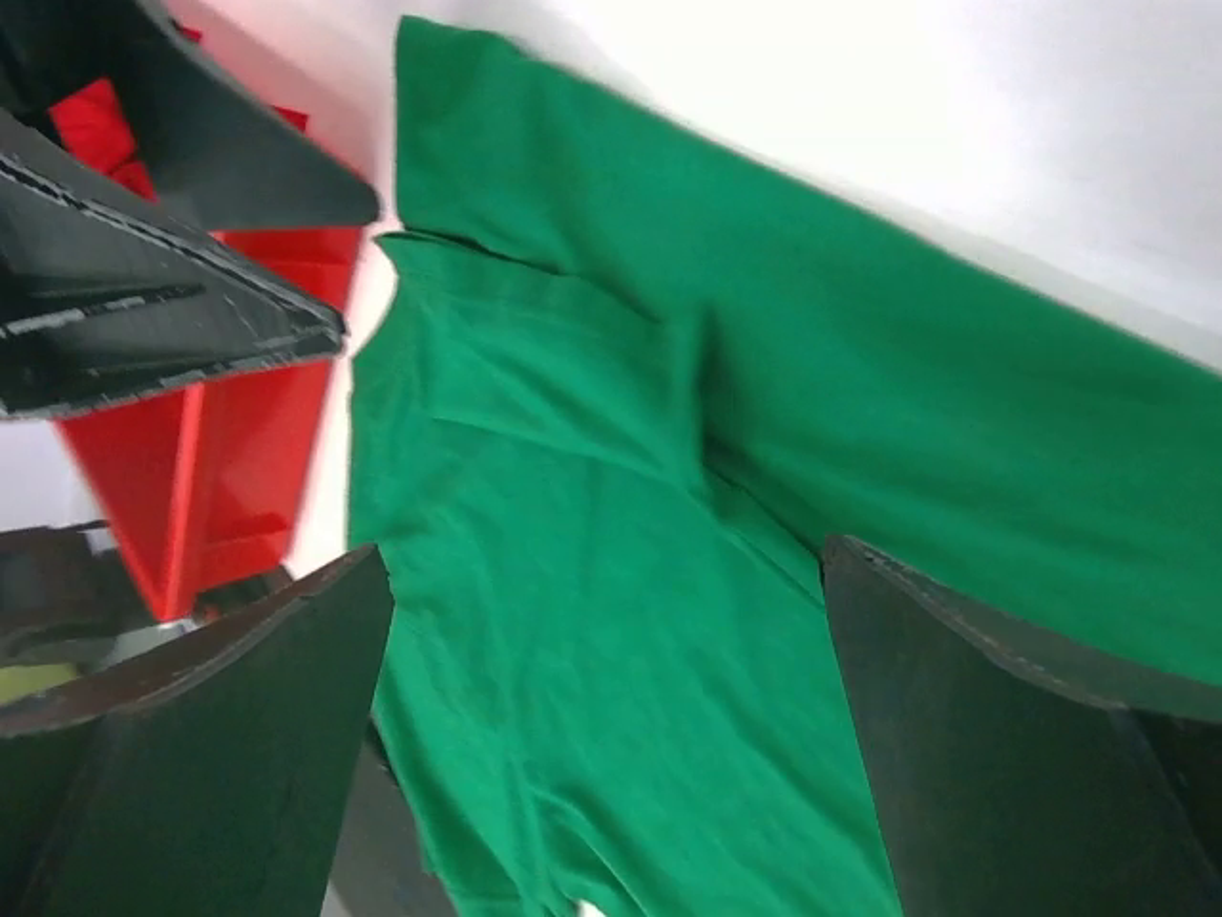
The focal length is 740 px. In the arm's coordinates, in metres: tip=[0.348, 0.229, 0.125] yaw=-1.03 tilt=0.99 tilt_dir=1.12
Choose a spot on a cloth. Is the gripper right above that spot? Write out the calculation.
Cloth: pixel (631, 575)
Going straight down, the gripper lands at: (843, 490)
Gap right in the image ≈ -0.088 m
Gap up in the image ≈ -0.042 m
Image right, in the arm's axes = (cos(yaw), sin(yaw)) = (cos(-1.03), sin(-1.03)) = (0.515, -0.857)
Image up, in the arm's axes = (-sin(yaw), cos(yaw)) = (0.857, 0.515)
Move = gap right × image right + gap up × image up = -0.088 × (0.515, -0.857) + (-0.042) × (0.857, 0.515) = (-0.081, 0.054) m
Goal = tip + move = (0.348, 0.229) + (-0.081, 0.054) = (0.267, 0.283) m
Distance to move = √((-0.081)² + 0.054²) = 0.097 m
Lined up (within 0.02 m)? 0.097 ≥ 0.02, so no
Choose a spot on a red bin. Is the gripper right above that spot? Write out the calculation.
Red bin: pixel (193, 480)
Going straight down, the gripper lands at: (843, 490)
Gap right in the image ≈ -0.323 m
Gap up in the image ≈ -0.014 m
Image right, in the arm's axes = (cos(yaw), sin(yaw)) = (cos(-1.03), sin(-1.03)) = (0.515, -0.857)
Image up, in the arm's axes = (-sin(yaw), cos(yaw)) = (0.857, 0.515)
Move = gap right × image right + gap up × image up = -0.323 × (0.515, -0.857) + (-0.014) × (0.857, 0.515) = (-0.178, 0.270) m
Goal = tip + move = (0.348, 0.229) + (-0.178, 0.270) = (0.170, 0.499) m
Distance to move = √((-0.178)² + 0.270²) = 0.323 m
Lined up (within 0.02 m)? 0.323 ≥ 0.02, so no
